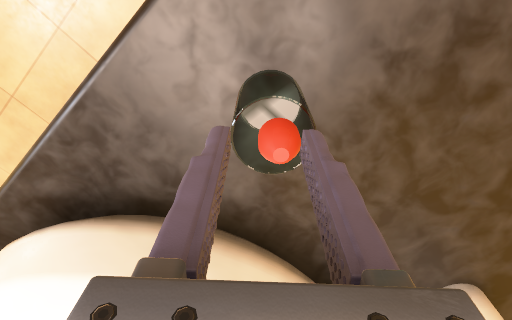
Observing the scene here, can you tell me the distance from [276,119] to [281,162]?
0.120ft

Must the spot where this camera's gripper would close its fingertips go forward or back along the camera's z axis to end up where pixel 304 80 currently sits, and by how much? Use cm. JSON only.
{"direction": "forward", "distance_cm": 14.2}

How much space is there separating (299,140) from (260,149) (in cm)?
3.1

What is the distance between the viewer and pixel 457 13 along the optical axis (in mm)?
277

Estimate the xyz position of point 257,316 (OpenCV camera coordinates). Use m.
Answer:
(0.000, 0.030, 0.055)

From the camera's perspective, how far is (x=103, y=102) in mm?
325

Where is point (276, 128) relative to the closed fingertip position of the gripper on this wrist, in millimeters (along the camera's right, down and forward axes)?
(10, -12, 48)

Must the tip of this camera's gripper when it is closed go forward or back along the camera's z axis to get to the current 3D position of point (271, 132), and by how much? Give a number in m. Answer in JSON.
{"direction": "forward", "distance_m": 0.047}

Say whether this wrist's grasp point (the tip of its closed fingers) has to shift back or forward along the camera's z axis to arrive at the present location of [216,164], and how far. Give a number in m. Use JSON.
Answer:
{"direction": "back", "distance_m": 0.043}

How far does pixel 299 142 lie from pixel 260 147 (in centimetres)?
3.0

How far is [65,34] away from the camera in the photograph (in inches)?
49.42

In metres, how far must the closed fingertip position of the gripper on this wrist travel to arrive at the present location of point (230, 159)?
0.194

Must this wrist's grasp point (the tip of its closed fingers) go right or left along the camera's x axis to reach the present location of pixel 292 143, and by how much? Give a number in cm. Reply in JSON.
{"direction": "right", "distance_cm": 2.1}

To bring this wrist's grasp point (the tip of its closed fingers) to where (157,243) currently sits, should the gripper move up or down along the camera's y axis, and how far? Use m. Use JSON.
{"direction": "down", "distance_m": 0.035}

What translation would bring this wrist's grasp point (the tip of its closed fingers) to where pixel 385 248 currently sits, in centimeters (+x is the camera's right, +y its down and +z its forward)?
(3.3, 3.7, -8.3)

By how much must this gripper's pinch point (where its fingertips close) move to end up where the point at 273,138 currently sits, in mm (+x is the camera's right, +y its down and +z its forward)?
(7, -5, 44)

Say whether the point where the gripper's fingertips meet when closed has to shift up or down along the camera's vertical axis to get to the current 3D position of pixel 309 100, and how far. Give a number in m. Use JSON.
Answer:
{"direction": "up", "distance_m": 0.055}

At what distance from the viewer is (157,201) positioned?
1.285 feet

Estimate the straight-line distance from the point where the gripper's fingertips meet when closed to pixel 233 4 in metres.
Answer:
0.177

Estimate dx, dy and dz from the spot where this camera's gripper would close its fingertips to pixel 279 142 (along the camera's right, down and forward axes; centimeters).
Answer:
(1.1, -0.2, 4.1)
